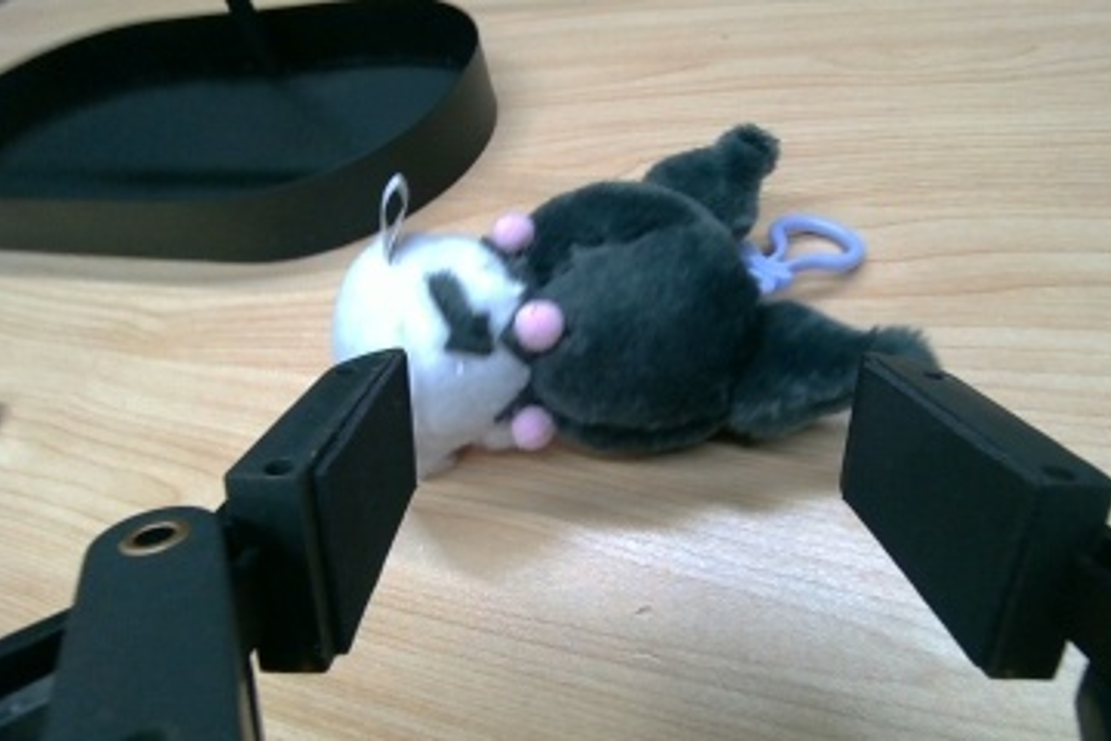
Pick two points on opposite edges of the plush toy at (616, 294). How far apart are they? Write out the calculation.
True size ≈ 6.1 cm
Endpoints: (586, 190), (661, 448)
Size in the image = sqrt((661 - 586)^2 + (448 - 190)^2) = 269 px
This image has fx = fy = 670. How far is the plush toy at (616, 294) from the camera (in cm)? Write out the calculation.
Depth = focal length * true size / size in the image = 670 * 6.1 / 269 = 15.2 cm
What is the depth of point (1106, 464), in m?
0.14
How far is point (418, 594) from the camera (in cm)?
15.5
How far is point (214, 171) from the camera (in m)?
0.30
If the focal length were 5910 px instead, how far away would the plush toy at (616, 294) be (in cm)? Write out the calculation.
Depth = focal length * true size / size in the image = 5910 * 6.1 / 269 = 134.0 cm
